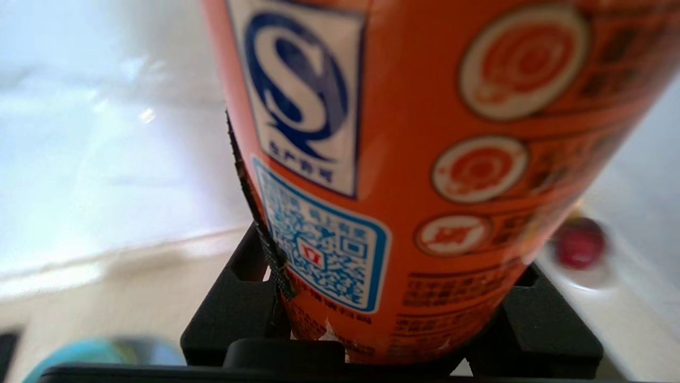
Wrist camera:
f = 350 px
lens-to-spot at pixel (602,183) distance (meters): 0.570
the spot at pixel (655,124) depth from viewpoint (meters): 0.478
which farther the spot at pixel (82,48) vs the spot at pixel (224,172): spot at pixel (224,172)
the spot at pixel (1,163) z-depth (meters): 0.367
